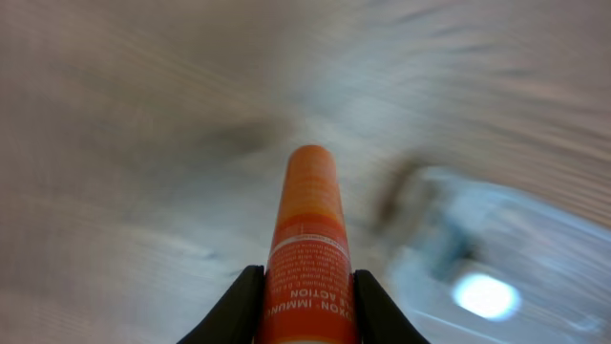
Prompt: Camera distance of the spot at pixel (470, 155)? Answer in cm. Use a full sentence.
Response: The distance from the camera to the spot at pixel (470, 155) is 30.3 centimetres.

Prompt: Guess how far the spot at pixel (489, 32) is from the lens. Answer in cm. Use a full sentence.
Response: The distance between the lens and the spot at pixel (489, 32) is 27.4 centimetres.

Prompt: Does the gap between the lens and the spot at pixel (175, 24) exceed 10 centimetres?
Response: Yes.

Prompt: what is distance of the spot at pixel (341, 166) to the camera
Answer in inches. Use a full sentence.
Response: From the viewpoint of this photo, the spot at pixel (341, 166) is 11.7 inches away.

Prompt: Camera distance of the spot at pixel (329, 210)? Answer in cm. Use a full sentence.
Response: The spot at pixel (329, 210) appears at a camera distance of 11.3 centimetres.

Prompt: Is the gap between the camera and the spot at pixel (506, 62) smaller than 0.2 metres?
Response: No.

